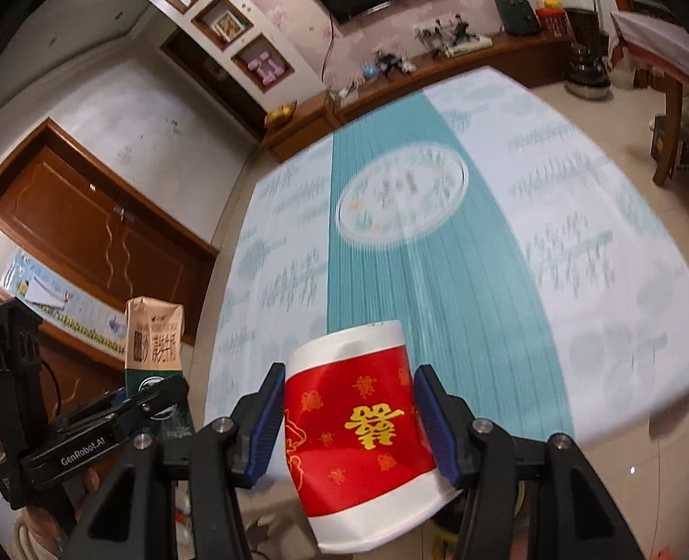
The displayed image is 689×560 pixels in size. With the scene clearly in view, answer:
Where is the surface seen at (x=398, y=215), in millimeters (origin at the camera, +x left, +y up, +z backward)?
(-68, 82, -350)

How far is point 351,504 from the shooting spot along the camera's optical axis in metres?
0.066

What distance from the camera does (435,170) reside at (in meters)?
0.356

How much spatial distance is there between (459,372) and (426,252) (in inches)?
5.33

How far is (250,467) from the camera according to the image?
0.059 meters

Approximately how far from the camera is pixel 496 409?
0.605 ft

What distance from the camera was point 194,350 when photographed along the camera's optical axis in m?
1.758

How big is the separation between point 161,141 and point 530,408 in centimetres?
291.7

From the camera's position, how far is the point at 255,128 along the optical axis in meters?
3.130

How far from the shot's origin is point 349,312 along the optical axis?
1.039 feet

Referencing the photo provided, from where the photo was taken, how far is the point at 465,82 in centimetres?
44.1

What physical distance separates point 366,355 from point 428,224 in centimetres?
25.2

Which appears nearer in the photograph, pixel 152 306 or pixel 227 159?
pixel 152 306

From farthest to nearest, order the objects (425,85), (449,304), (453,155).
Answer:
(425,85)
(453,155)
(449,304)

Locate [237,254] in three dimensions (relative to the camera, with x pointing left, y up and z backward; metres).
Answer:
(0.218, 0.054, -0.550)

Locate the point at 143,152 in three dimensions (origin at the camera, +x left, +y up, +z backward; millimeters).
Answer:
(1708, 1102, -1792)

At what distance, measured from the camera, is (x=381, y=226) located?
35.7cm

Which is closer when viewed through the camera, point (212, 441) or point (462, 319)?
point (212, 441)

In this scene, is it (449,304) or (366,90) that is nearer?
(449,304)

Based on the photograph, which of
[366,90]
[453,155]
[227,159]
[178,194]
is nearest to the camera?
[453,155]

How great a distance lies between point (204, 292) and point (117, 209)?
1022 mm

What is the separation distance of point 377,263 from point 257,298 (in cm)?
20.6

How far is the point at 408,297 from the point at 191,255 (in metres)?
2.396
